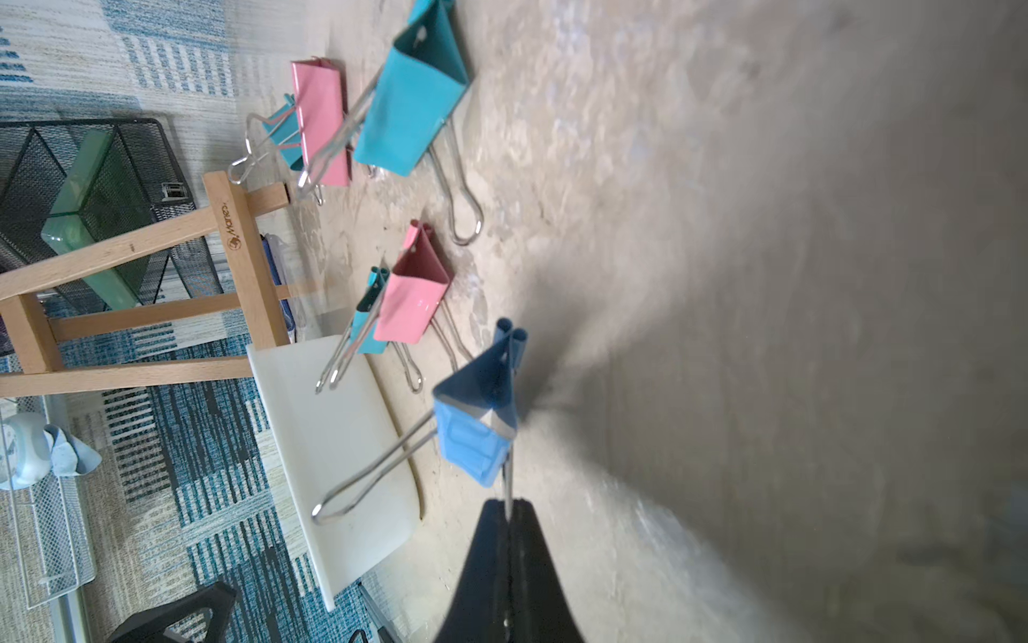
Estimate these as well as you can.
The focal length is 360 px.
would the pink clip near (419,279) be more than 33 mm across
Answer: no
